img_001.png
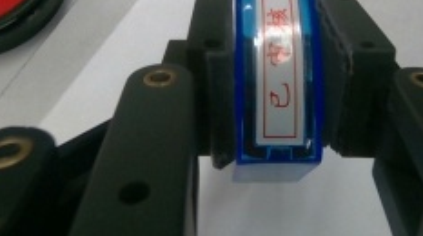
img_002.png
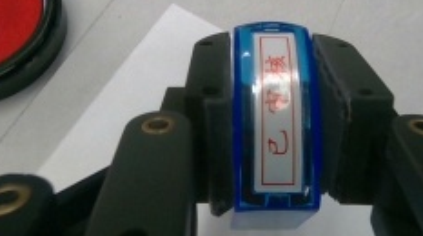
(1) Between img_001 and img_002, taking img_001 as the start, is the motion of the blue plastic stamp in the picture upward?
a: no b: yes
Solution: a: no
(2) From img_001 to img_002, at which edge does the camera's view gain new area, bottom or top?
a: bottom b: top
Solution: b: top
